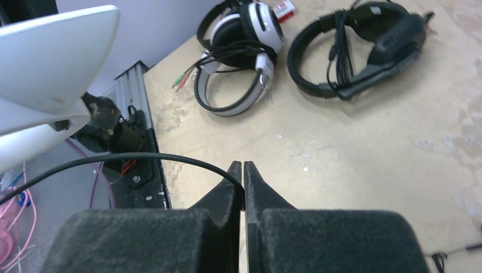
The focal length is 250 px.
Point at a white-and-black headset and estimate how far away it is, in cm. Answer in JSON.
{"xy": [246, 34], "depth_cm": 41.6}
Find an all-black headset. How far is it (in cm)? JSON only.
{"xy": [380, 21], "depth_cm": 35.2}
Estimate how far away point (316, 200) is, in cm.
33.2
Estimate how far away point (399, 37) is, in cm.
30.8
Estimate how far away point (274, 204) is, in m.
0.082
